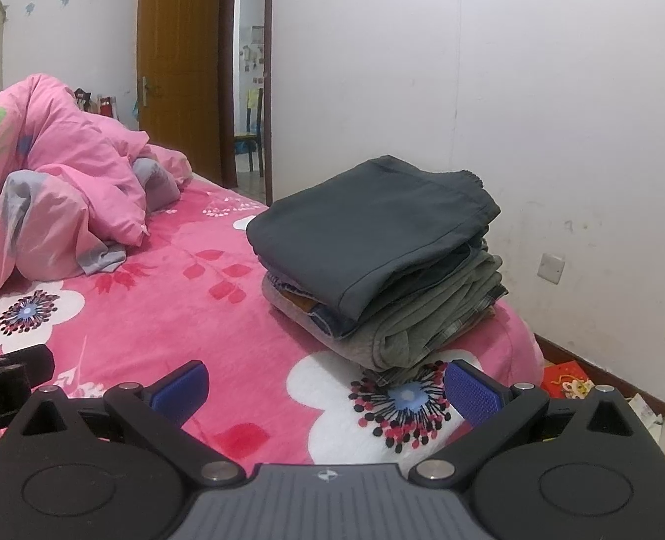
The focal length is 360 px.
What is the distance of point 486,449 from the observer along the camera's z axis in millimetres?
61

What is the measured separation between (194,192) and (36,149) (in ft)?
1.613

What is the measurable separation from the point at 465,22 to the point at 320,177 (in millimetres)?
1017

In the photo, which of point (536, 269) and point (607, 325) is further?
point (536, 269)

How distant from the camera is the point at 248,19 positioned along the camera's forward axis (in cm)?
235.7

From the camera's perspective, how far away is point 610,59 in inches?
26.73

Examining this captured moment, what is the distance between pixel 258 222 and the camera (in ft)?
1.459

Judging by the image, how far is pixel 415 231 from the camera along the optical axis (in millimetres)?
357

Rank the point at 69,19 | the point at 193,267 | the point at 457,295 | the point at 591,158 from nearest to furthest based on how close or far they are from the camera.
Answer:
the point at 457,295, the point at 193,267, the point at 591,158, the point at 69,19

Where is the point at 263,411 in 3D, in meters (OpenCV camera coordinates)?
(-0.066, 0.136, 0.333)

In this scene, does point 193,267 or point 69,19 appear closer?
point 193,267

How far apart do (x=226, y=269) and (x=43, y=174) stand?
0.394 m

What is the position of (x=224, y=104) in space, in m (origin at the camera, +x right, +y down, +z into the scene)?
(-0.806, -1.238, 2.496)

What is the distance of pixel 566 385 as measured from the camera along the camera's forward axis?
0.878 m

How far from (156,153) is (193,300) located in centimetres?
63.1

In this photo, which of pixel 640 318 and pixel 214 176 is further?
pixel 214 176

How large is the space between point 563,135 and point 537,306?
558mm

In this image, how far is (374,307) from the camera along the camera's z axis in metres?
0.318

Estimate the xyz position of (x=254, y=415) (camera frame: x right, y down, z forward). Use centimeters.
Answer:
(-7.4, 13.8, 32.9)

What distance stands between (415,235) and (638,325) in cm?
97.5

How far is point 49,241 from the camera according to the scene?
0.510 metres

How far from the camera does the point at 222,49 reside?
2.310m

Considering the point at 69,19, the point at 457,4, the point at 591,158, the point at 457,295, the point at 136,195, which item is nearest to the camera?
the point at 457,295
